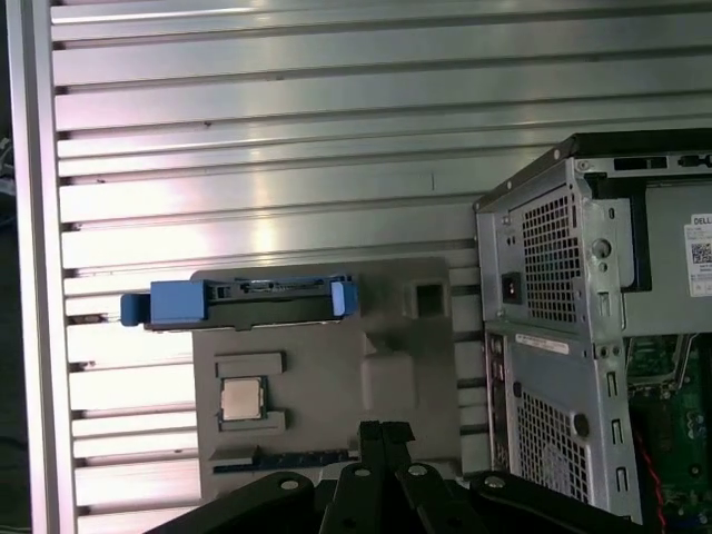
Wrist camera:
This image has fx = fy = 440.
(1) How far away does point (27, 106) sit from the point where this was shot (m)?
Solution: 0.377
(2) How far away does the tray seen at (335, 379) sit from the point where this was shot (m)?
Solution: 0.366
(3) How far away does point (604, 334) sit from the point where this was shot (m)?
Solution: 0.208
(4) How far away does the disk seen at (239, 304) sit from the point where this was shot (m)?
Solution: 0.222
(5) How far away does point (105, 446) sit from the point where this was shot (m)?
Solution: 0.370
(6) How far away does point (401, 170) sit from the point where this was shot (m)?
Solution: 0.384
